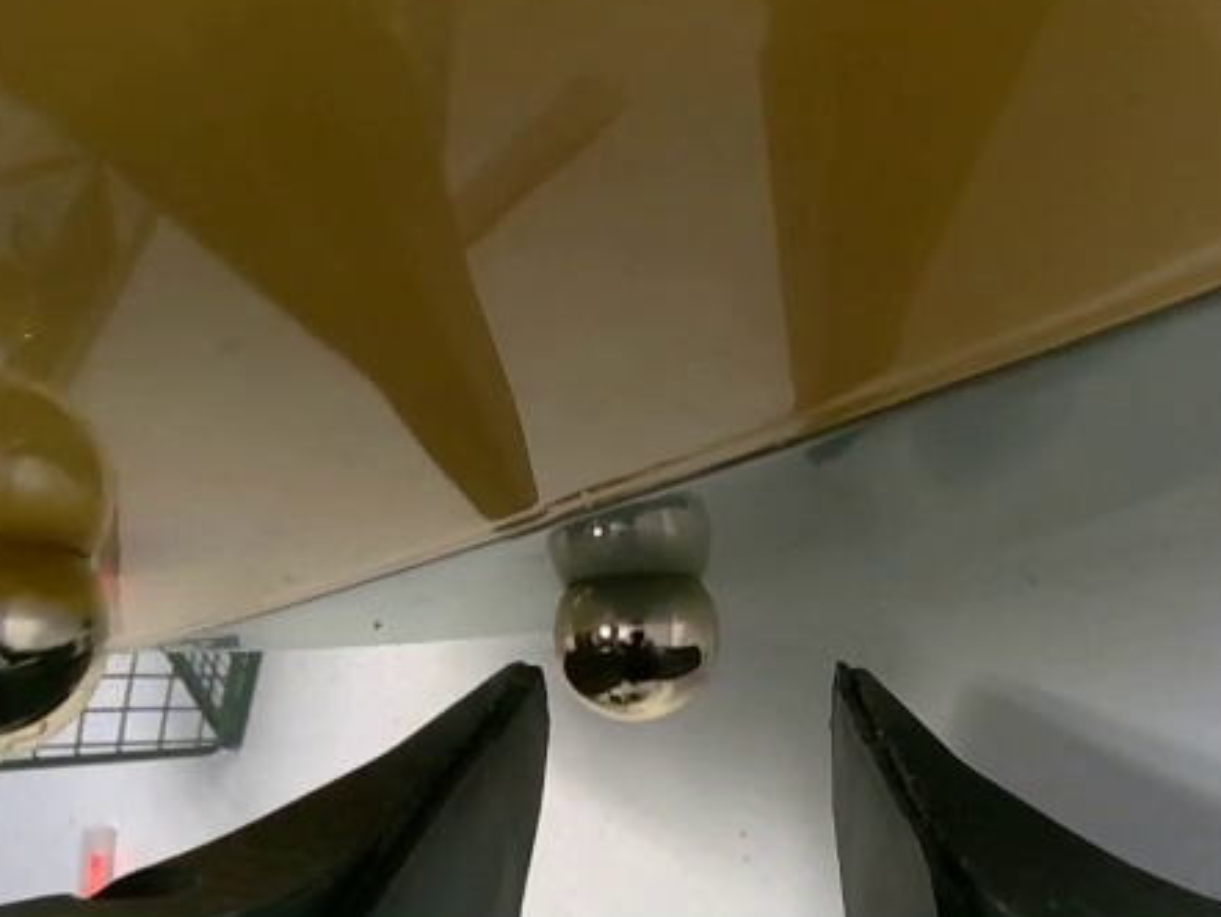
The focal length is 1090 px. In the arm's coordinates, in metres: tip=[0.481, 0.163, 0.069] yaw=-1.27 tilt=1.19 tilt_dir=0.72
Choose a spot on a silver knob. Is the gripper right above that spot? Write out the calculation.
Silver knob: at (636, 642)
Spot straight below the gripper: (686, 694)
Gap right in the image ~ 0.000 m
Gap up in the image ~ 0.006 m
Image right, in the arm's axes = (cos(yaw), sin(yaw)) = (cos(-1.27), sin(-1.27)) = (0.296, -0.955)
Image up, in the arm's axes = (-sin(yaw), cos(yaw)) = (0.955, 0.296)
Move = gap right * image right + gap up * image up = 0.000 * (0.296, -0.955) + 0.006 * (0.955, 0.296) = (0.006, 0.002) m
Goal = tip + move = (0.481, 0.163) + (0.006, 0.002) = (0.487, 0.165) m
Length of the move = sqrt(0.006**2 + 0.002**2) = 0.006 m
Lined up (within 0.02 m)? 0.006 < 0.02, so yes
